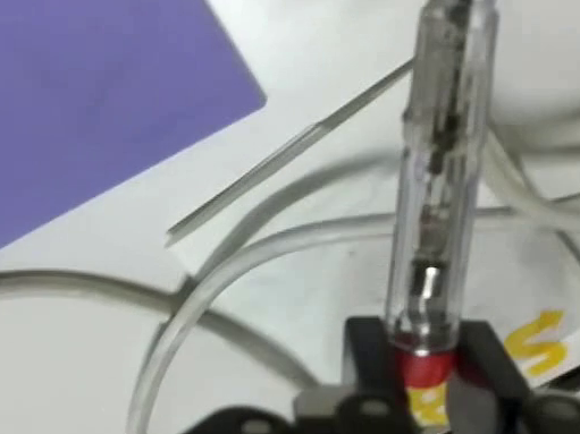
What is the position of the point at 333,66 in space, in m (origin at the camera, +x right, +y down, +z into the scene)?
(0.015, -0.052, 0.292)

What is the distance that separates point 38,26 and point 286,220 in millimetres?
111

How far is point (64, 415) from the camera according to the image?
381 millimetres

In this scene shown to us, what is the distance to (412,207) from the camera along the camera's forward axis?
16.0 centimetres

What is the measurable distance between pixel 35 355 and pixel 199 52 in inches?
6.25

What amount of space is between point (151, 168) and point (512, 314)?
0.153 metres

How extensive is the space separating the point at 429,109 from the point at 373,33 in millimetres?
132

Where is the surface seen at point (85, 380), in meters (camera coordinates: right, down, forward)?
(-0.092, 0.074, 0.370)

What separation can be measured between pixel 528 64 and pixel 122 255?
0.551 ft

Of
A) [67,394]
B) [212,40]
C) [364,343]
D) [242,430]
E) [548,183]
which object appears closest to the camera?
[242,430]

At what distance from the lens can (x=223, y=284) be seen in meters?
0.314

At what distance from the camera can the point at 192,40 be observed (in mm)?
285

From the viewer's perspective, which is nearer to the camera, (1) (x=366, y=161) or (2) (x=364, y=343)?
(2) (x=364, y=343)

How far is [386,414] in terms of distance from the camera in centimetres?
12.4

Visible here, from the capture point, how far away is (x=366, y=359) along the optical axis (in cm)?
15.0

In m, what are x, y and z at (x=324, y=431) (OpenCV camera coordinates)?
(0.005, 0.034, 0.128)

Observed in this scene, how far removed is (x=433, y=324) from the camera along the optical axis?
6.24 inches

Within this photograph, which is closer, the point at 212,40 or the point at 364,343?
the point at 364,343

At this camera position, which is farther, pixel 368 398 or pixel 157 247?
pixel 157 247

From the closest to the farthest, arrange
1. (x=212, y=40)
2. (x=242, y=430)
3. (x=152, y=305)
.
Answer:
(x=242, y=430), (x=212, y=40), (x=152, y=305)

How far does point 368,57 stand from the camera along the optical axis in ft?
0.952

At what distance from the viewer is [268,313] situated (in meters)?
0.341

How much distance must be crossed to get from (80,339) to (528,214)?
193 millimetres
